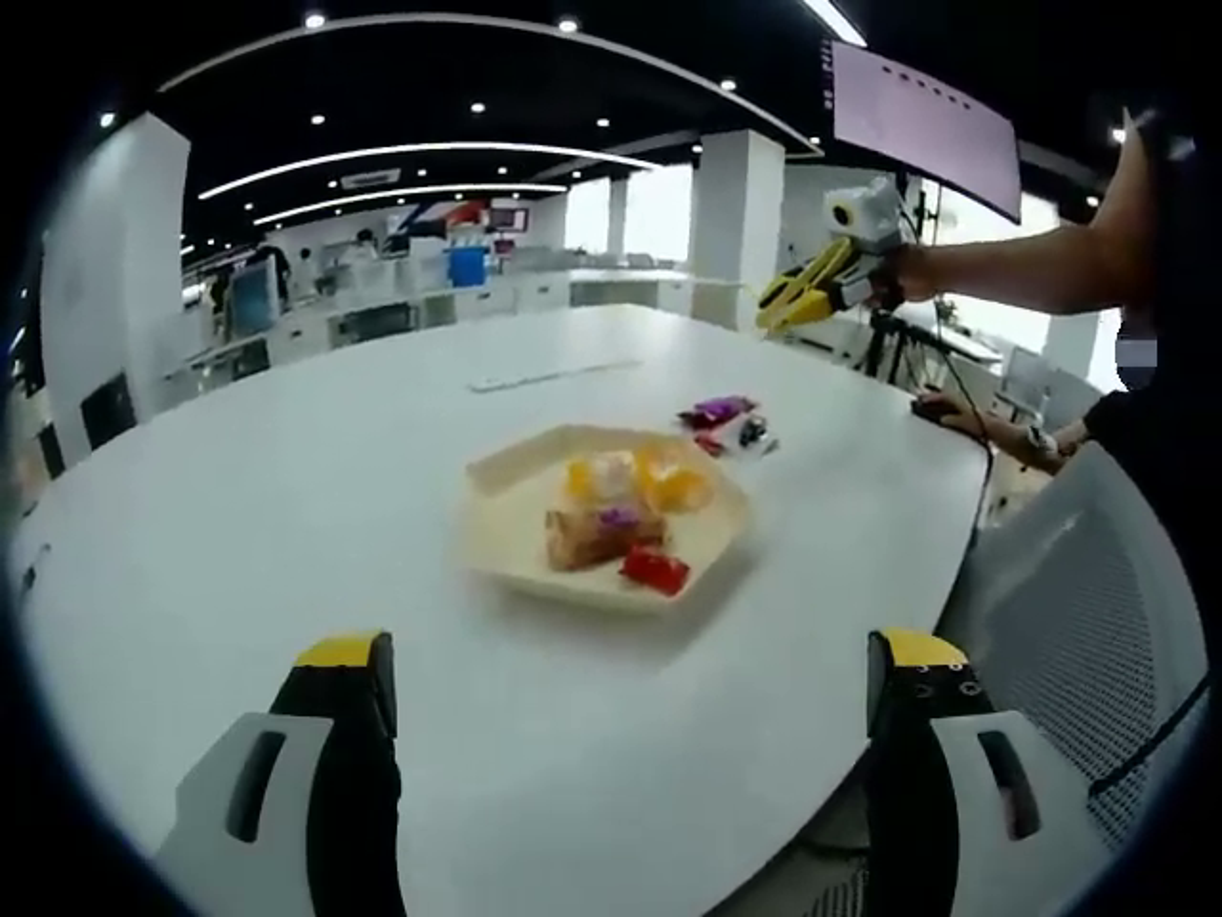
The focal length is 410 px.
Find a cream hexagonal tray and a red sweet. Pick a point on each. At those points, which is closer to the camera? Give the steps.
Cream hexagonal tray: at (520, 478), depth ≈ 33.6 cm
Red sweet: at (659, 572), depth ≈ 23.8 cm
Compare the depths: 23.8 < 33.6
Closer to the camera: red sweet
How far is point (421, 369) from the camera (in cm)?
64.5
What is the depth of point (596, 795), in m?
0.13
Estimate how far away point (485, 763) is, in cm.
14.0
